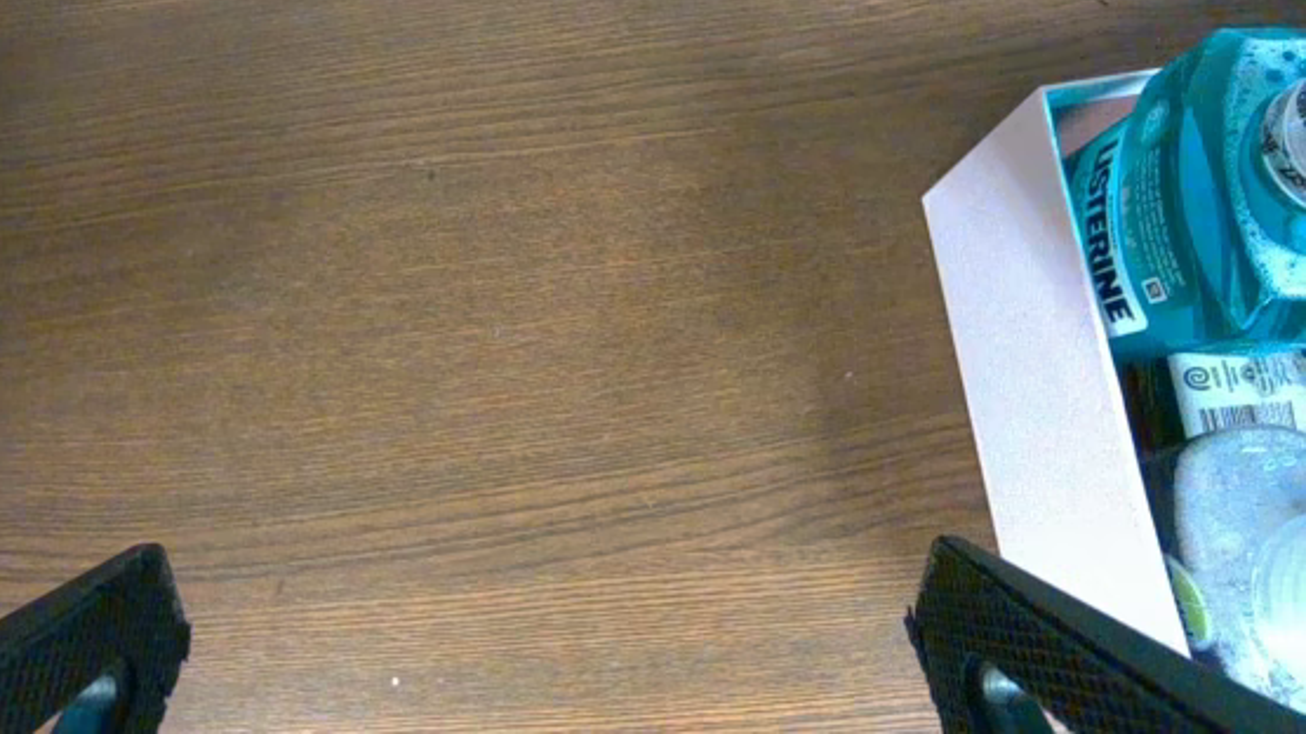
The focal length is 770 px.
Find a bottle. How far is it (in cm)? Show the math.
Position in the image: (1189, 179)
Edge pixels: (1187, 55), (1187, 349)
Size in the image = 349 - 55 = 294 px
True size ≈ 7.4 cm
Distance from the camera = focal length · true size / size in the image = 770 · 7.4 / 294 = 19.4 cm
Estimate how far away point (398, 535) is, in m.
0.307
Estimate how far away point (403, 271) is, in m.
0.330
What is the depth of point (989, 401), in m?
0.274
